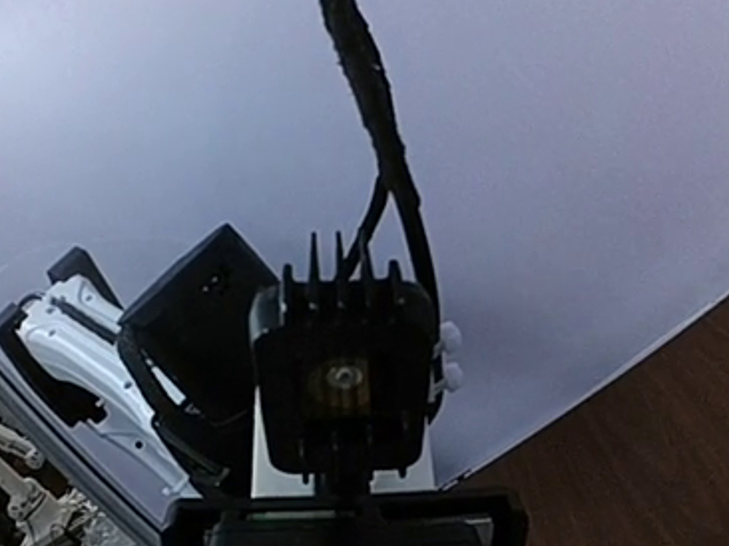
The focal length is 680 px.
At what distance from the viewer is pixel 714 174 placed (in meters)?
0.67

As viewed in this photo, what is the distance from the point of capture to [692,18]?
0.62 meters

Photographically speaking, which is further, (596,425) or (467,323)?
(467,323)

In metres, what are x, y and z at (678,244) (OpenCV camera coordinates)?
(0.347, -0.032, 0.693)

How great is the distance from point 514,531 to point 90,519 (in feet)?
3.63

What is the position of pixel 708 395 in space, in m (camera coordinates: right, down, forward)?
(0.320, 0.113, 0.567)

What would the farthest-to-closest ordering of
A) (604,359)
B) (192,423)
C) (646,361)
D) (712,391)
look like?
(604,359)
(646,361)
(712,391)
(192,423)

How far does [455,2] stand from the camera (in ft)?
1.98

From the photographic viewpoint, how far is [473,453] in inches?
29.48

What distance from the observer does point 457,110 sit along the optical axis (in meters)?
0.64

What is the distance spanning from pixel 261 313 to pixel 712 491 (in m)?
0.50

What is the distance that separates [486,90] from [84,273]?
0.41m

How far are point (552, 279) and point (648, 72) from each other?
0.24m

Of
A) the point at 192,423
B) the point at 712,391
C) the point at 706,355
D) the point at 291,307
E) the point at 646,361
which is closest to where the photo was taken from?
the point at 291,307

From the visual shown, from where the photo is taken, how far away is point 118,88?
61.0 cm

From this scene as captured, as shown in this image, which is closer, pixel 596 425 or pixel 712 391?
pixel 712 391

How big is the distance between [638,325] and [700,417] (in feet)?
0.58

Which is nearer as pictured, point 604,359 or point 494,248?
point 494,248

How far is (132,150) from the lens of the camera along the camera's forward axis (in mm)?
630

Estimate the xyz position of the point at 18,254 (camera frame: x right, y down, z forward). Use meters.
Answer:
(-0.367, -0.021, 0.655)

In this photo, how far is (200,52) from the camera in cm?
60.6

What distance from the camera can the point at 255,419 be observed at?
235mm

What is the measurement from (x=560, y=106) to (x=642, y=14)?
0.13 m
